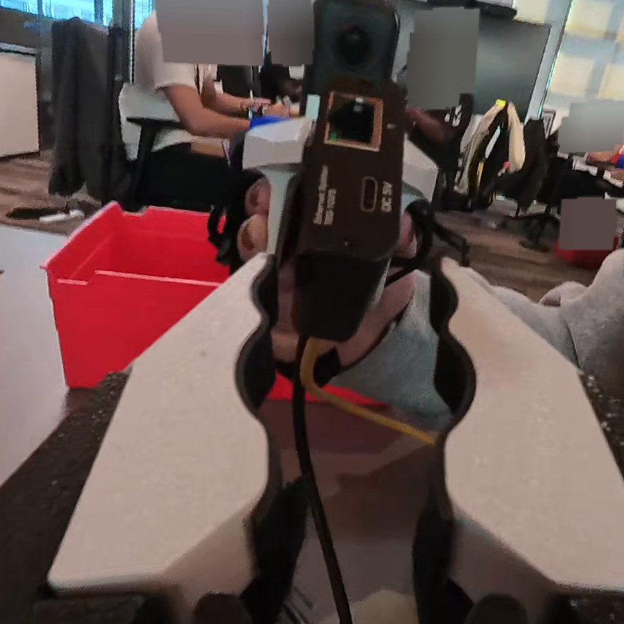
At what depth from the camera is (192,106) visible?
1.913 m

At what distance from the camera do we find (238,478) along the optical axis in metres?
0.075

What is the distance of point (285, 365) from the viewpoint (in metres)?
0.276

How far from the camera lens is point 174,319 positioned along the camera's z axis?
408mm

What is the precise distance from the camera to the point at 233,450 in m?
0.080

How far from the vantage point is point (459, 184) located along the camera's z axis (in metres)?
3.402

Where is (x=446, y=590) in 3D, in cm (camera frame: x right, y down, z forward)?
(7.7, 15.5, 29.3)

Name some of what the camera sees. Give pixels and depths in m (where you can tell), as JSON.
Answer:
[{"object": "switch", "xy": [349, 208], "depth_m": 0.122}, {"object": "yellow cord", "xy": [373, 409]}, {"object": "black cord", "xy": [320, 512]}, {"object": "red bin", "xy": [130, 298], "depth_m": 0.396}]

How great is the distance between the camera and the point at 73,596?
0.063 metres

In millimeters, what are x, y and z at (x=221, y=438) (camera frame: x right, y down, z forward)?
(-13, 19, 82)

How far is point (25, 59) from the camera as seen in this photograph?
421.0 centimetres
